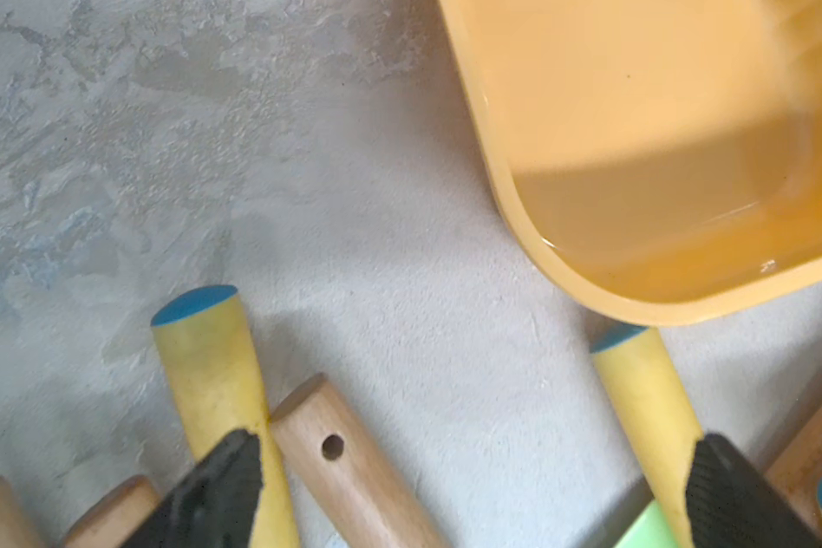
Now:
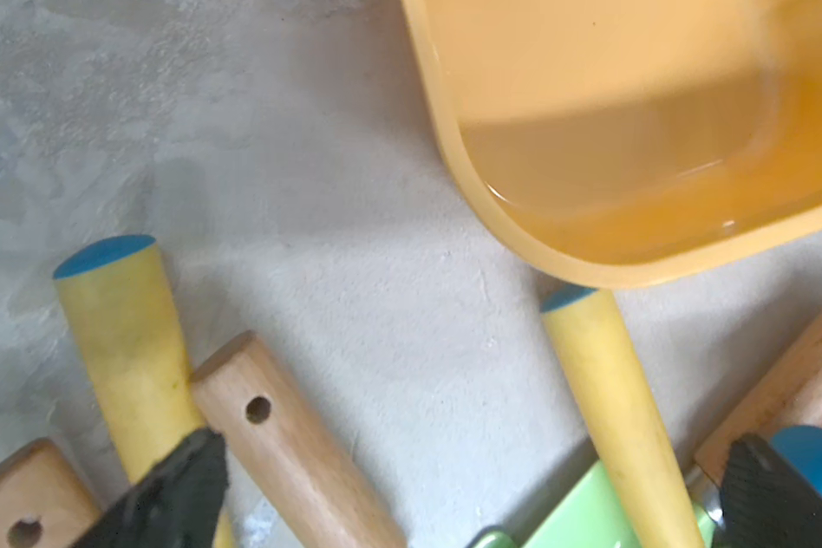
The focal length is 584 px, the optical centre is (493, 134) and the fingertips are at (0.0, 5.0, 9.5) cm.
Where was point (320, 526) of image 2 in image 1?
out of view
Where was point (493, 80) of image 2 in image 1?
[540, 130]
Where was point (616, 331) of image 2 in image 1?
[664, 369]
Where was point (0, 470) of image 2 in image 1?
[104, 504]
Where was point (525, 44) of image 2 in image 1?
[567, 97]
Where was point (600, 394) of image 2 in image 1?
[651, 432]
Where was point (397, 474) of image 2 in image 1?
[458, 514]
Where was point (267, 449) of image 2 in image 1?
[341, 485]
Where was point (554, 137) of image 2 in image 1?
[597, 183]
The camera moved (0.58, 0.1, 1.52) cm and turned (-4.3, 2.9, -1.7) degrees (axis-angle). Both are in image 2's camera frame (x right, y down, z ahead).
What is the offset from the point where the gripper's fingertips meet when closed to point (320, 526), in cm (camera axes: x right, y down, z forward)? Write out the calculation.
Match in image 1: out of view, so can't triangulate
Depth: about 16.5 cm
Right of the camera: about -4.9 cm
Down from the camera: about 10.4 cm
Offset = (right, down, depth) - fingertips = (-4.9, 10.4, 16.5) - (0.0, 5.0, 9.5) = (-4.9, 5.4, 7.0) cm
Would the fingertips close on that exact spot? no
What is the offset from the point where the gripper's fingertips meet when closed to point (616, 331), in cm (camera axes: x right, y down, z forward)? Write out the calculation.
Match in image 1: (664, 369)
Lens distortion: small, but non-square pixels can throw off triangulation
Depth: about 18.4 cm
Right of the camera: about 3.9 cm
Down from the camera: about 5.8 cm
Offset = (right, down, depth) - fingertips = (3.9, 5.8, 18.4) - (0.0, 5.0, 9.5) = (3.9, 0.8, 8.9) cm
Would the fingertips close on that exact spot? no
